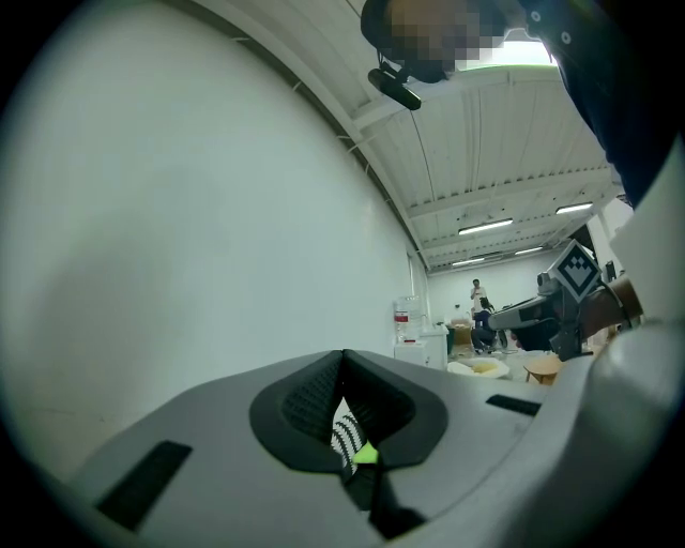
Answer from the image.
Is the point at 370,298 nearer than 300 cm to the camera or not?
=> Yes
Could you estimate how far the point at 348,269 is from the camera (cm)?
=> 104.7 cm
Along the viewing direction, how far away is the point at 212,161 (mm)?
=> 415 mm
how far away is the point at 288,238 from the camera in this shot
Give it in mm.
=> 673 mm
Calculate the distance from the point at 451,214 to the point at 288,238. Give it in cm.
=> 345.8 cm
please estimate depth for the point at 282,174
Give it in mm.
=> 701 mm
